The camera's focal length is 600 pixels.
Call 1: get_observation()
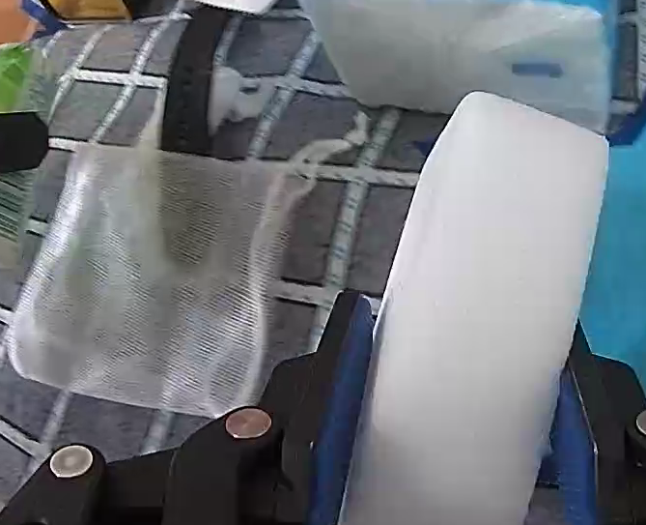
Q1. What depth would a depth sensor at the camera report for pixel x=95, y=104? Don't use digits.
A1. ten inches

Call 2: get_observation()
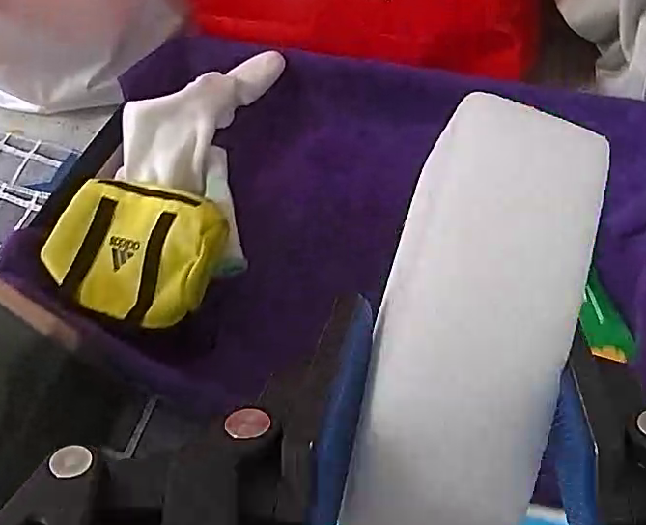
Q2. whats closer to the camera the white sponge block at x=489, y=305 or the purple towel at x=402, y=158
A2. the white sponge block

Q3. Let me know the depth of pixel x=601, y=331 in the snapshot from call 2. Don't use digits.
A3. nine inches

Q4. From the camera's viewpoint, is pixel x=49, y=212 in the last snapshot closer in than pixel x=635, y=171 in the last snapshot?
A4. nope

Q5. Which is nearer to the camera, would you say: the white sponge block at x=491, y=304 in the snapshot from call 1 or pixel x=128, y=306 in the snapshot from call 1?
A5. the white sponge block at x=491, y=304 in the snapshot from call 1

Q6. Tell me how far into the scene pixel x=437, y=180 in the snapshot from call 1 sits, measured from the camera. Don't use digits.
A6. four inches

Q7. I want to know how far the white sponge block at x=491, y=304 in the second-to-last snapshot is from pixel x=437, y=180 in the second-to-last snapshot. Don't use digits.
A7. one inch

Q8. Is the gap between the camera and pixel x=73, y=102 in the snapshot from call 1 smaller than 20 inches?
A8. yep

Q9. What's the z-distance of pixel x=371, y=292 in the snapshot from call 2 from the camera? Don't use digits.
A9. eleven inches

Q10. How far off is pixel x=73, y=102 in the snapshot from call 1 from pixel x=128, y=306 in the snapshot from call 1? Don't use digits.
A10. five inches

